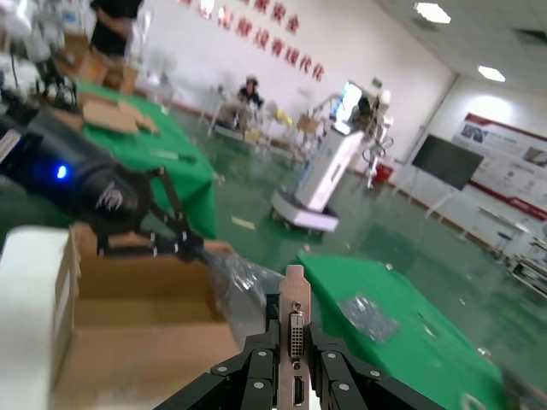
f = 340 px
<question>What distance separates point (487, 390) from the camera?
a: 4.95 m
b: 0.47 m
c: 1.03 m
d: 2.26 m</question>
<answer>c</answer>
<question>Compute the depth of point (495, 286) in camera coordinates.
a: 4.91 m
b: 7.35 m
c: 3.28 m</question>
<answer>a</answer>
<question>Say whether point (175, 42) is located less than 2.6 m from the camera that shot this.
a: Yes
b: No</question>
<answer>b</answer>
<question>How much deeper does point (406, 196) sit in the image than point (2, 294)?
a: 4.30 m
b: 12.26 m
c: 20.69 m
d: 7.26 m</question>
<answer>d</answer>
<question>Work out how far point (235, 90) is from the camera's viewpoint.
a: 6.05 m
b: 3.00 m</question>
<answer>a</answer>
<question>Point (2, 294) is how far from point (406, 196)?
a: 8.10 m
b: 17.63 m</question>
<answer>a</answer>
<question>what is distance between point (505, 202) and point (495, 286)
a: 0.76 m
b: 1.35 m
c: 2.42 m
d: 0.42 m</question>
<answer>c</answer>
